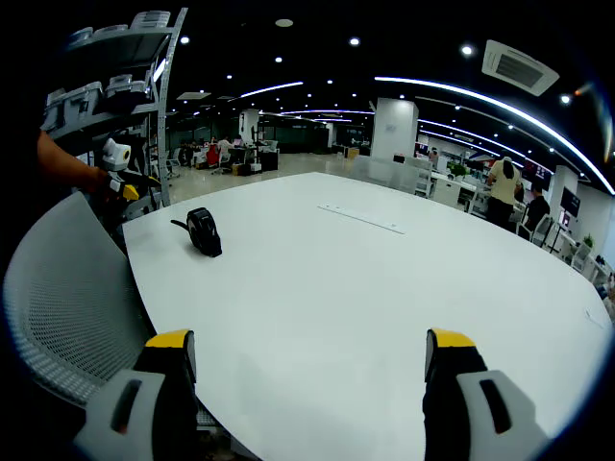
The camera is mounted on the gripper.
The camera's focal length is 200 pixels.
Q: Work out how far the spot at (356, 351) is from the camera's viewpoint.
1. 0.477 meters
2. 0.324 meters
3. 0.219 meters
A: 3.
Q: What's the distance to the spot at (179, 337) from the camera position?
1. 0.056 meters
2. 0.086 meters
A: 2.
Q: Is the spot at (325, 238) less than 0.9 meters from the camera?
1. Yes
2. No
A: 1.
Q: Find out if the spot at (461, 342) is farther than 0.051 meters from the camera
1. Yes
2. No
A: 1.
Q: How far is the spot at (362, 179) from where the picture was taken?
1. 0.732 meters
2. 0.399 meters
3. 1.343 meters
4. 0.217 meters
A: 3.
